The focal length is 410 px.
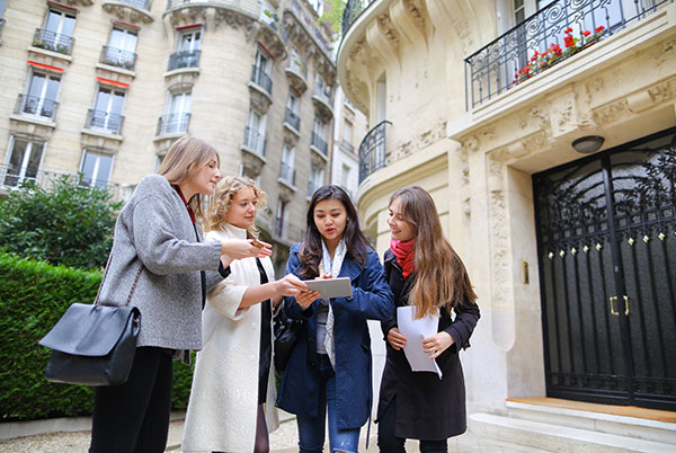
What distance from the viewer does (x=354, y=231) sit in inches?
100

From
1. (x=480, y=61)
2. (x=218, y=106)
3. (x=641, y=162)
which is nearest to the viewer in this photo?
(x=641, y=162)

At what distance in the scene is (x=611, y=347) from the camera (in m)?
4.97

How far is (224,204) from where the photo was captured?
8.25 ft

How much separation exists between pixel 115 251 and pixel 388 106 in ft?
25.5

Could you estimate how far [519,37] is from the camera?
19.8ft

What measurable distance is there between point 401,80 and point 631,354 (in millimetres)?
6267

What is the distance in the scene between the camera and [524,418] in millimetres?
4766

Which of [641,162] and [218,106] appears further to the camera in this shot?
[218,106]

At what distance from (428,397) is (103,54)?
20958 millimetres

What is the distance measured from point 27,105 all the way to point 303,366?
2001cm

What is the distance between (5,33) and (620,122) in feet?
71.0

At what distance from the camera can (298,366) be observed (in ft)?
7.47

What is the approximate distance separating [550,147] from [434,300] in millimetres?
4112

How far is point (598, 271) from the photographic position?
17.2 ft

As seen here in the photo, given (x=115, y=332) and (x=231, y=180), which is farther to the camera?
(x=231, y=180)

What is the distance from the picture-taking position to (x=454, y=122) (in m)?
6.32

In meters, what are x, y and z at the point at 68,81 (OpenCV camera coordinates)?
(-11.39, -6.11, 17.36)

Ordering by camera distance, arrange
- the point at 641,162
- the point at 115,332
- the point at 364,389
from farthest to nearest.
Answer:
the point at 641,162
the point at 364,389
the point at 115,332

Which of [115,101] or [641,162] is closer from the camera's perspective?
[641,162]

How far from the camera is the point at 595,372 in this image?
5.05 meters

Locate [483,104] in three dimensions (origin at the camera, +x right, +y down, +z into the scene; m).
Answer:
(2.10, -1.76, 5.92)

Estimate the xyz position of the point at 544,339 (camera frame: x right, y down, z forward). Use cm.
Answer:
(282, 154, 561)
